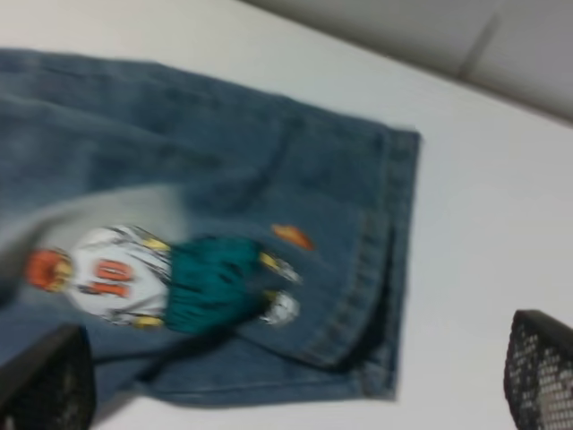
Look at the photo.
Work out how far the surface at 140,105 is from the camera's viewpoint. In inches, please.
14.6 in from the camera.
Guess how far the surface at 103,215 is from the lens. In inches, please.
Close to 12.7 in.
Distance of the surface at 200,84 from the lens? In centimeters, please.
38.0 cm from the camera.
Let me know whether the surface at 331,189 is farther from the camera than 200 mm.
yes
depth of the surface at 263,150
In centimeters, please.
Somewhere near 36.2 cm.
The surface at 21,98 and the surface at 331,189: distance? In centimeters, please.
It's about 21.1 cm.
